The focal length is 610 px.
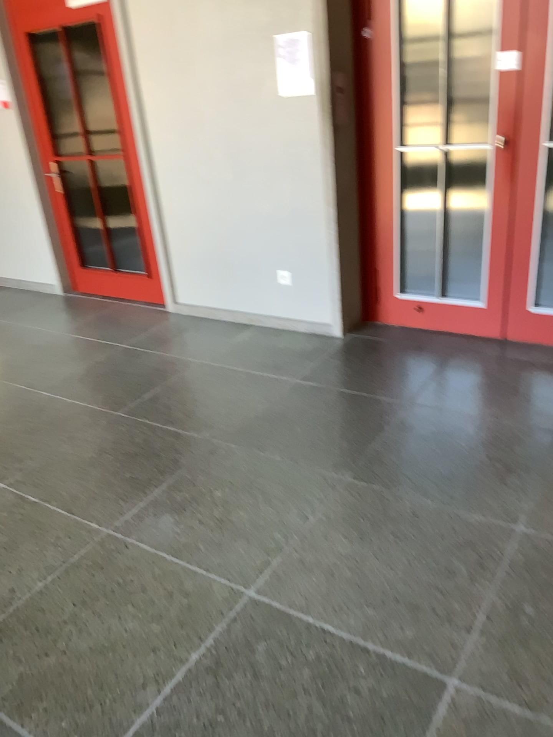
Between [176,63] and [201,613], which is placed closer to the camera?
[201,613]

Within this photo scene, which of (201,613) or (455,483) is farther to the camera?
(455,483)

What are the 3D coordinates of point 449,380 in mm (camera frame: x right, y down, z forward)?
(913, 103, 3211)

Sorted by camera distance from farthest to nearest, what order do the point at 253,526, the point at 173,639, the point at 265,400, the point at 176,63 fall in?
the point at 176,63 → the point at 265,400 → the point at 253,526 → the point at 173,639

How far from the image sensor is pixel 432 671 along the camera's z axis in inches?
65.7

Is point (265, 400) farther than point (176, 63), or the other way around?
point (176, 63)

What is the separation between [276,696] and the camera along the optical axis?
165 cm

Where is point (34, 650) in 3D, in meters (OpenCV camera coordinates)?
(-0.73, 0.89, 1.87)

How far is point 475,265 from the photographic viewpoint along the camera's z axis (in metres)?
3.49

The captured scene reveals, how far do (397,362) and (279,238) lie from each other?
3.62ft

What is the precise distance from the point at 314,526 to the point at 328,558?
18cm

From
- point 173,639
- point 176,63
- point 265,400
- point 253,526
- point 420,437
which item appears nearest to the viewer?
point 173,639

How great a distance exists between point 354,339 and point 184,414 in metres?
1.23

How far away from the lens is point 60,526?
2.40 meters

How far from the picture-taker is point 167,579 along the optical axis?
2.09 m

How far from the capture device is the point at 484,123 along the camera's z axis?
3172mm

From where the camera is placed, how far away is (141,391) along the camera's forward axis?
342 centimetres

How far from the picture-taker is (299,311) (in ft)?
13.1

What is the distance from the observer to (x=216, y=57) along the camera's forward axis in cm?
361

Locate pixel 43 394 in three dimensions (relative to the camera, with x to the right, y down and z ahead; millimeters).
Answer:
(-1330, 195, 3510)

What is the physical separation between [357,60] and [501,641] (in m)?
2.95

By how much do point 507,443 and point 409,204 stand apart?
62.7 inches

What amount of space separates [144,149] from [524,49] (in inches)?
95.8
